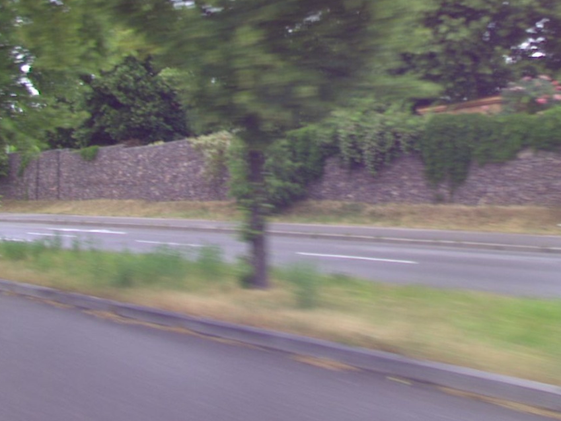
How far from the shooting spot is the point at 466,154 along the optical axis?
70.6ft

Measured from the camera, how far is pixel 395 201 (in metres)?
23.6

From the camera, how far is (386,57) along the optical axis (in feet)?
25.6

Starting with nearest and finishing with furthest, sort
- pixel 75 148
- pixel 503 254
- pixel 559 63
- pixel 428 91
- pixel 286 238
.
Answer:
pixel 428 91, pixel 503 254, pixel 286 238, pixel 559 63, pixel 75 148

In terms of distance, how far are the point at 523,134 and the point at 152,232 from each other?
496 inches

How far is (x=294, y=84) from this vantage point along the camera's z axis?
6.84 meters

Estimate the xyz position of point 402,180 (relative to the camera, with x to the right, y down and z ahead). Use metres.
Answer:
(4.40, -1.07, 23.33)

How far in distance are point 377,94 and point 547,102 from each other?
15433mm

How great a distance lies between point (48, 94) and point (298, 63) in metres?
8.68

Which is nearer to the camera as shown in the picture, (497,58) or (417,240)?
(417,240)

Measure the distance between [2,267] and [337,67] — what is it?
6994mm

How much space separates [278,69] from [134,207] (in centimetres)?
2734

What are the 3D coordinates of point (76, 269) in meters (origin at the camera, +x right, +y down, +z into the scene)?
(-3.08, 0.87, 10.32)

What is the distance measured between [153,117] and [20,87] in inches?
919

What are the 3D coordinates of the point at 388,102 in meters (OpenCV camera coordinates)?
(1.23, -1.18, 7.31)

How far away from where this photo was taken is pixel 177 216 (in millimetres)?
29688

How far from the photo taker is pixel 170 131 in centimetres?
3724

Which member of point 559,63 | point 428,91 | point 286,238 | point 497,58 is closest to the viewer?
point 428,91

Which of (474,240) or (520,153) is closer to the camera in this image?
(474,240)

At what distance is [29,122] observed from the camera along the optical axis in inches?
526

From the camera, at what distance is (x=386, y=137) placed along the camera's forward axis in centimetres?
2324

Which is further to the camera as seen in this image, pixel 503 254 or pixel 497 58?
pixel 497 58

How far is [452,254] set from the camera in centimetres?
1415
